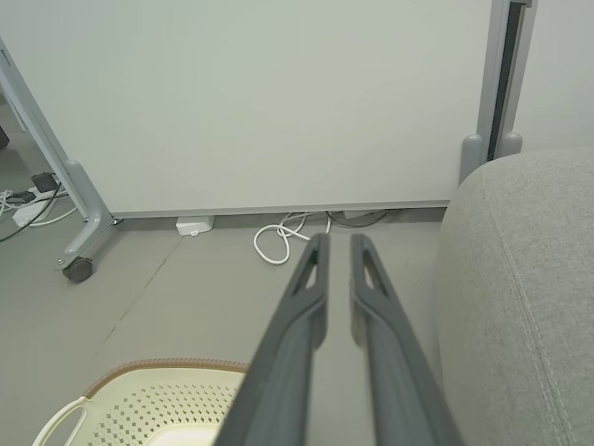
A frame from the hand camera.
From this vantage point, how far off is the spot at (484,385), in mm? Around 254 millimetres.
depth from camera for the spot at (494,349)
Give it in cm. Around 25.2 centimetres.
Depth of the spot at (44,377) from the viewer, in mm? Around 712 millimetres.
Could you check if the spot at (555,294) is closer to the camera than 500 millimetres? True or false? True.
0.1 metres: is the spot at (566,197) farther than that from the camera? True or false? True.
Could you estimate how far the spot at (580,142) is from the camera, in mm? Around 637 millimetres.
